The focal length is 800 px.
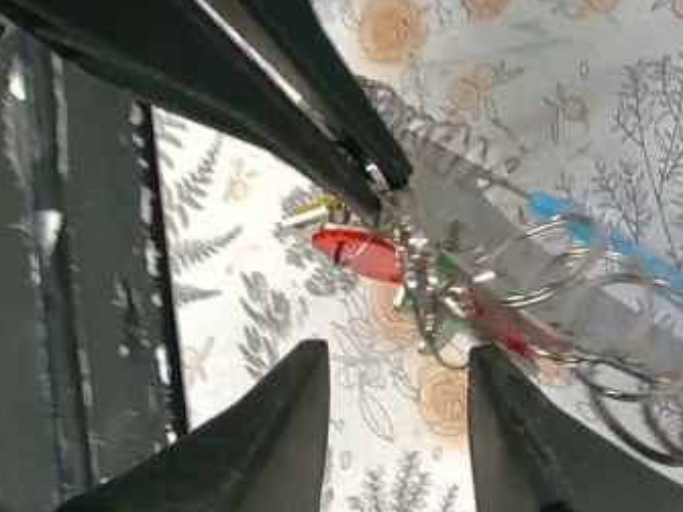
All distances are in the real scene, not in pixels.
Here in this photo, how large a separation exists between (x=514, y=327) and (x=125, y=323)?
241 millimetres

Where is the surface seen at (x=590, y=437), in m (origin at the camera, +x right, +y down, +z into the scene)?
(0.031, 0.022, 0.096)

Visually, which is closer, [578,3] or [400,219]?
[400,219]

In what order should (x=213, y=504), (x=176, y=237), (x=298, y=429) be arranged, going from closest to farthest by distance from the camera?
(x=213, y=504), (x=298, y=429), (x=176, y=237)

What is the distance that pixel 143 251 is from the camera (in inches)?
13.99

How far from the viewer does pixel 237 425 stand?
10.3 cm

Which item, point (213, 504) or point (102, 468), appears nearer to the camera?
point (213, 504)

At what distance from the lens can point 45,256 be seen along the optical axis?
0.38 meters

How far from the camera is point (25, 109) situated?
1.281 feet

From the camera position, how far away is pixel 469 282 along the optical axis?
150mm

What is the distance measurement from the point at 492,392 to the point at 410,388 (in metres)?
0.18

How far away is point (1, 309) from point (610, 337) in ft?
1.05

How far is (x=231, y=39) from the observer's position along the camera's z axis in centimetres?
14.4

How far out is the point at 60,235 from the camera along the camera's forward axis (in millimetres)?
374

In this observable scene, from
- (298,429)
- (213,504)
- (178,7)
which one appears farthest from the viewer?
(178,7)

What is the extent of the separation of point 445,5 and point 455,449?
170mm

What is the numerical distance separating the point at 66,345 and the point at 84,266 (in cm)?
3.6

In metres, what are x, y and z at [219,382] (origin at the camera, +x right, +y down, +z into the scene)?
(-0.050, 0.052, 0.333)

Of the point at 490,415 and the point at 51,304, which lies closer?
the point at 490,415

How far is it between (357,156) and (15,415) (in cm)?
26.7

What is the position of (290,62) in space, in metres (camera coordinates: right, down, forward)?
(-0.009, -0.036, 0.150)

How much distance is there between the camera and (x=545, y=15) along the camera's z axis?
0.963 ft

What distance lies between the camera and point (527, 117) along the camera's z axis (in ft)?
0.96
